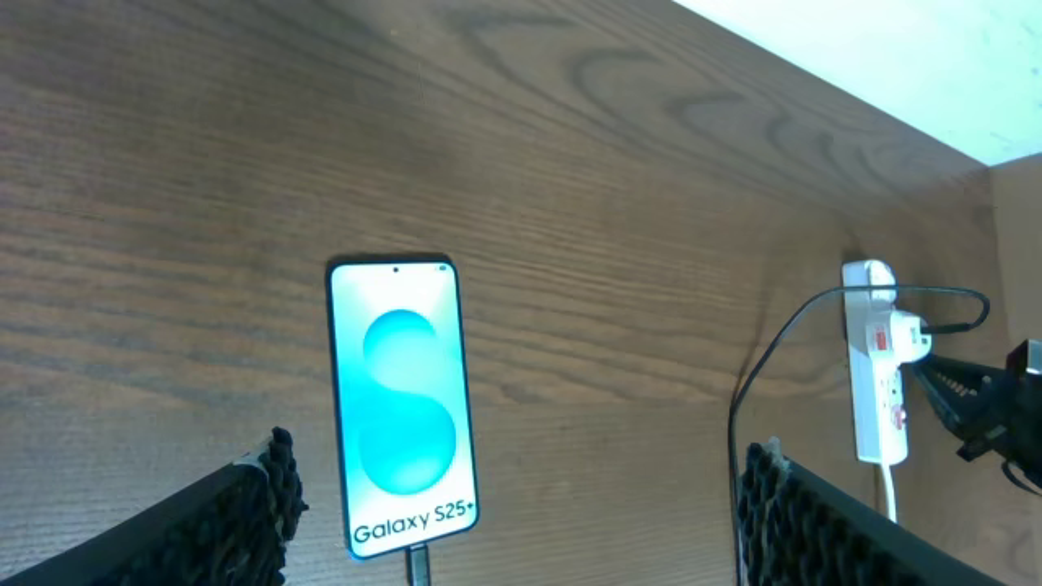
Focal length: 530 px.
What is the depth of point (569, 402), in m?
0.359
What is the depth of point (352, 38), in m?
0.311
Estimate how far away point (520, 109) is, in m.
0.368
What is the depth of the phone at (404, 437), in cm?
29.5
